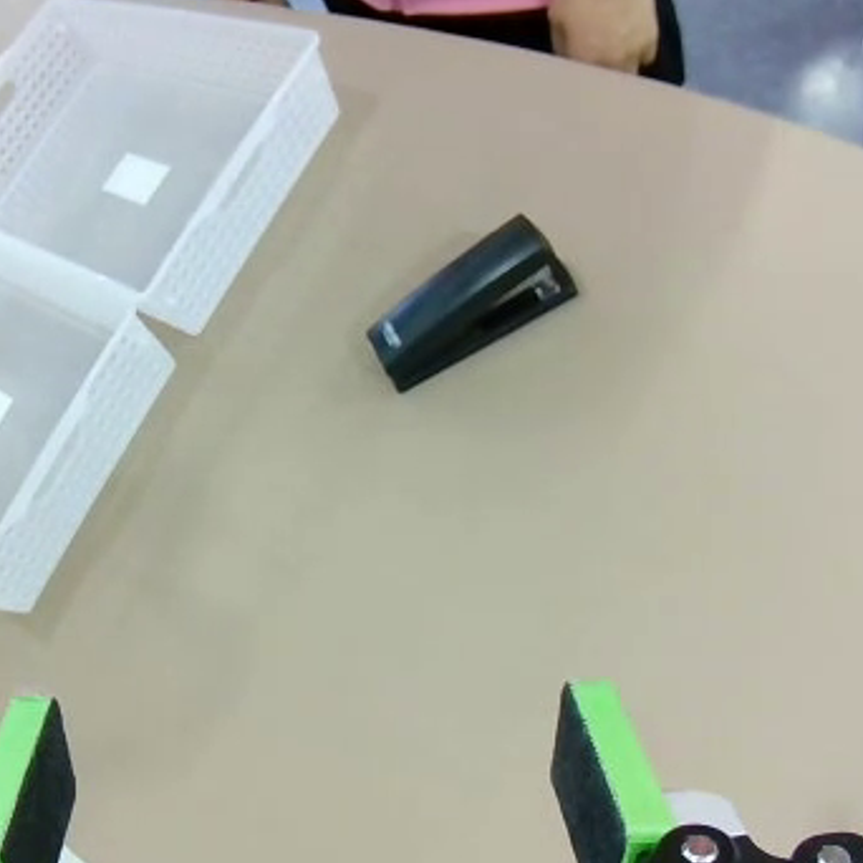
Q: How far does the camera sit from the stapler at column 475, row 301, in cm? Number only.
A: 47.9
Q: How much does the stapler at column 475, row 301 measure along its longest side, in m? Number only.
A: 0.113
